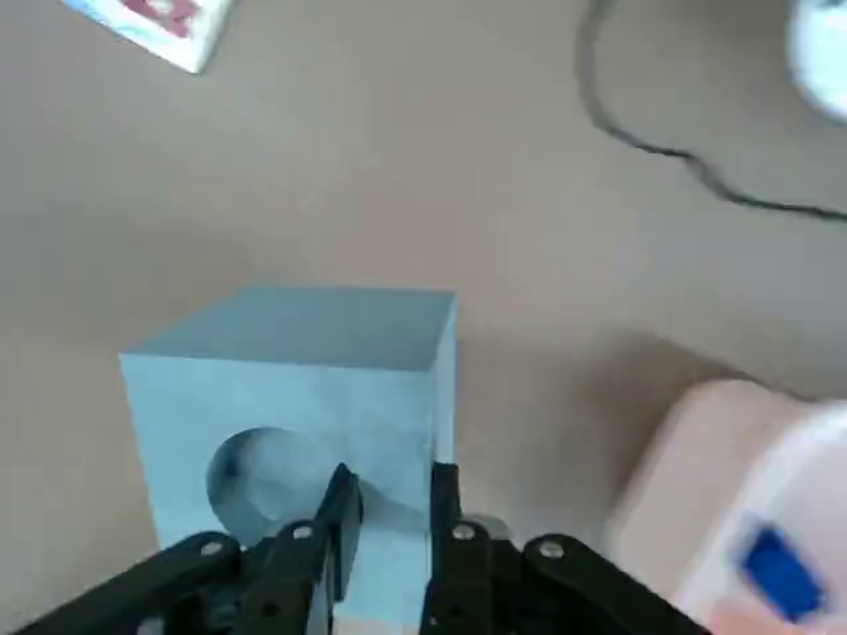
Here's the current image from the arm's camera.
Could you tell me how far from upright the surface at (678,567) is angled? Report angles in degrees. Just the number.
12

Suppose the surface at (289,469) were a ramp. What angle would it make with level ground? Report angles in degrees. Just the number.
13

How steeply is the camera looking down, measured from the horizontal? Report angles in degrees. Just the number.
80

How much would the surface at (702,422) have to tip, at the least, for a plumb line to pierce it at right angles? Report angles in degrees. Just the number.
80

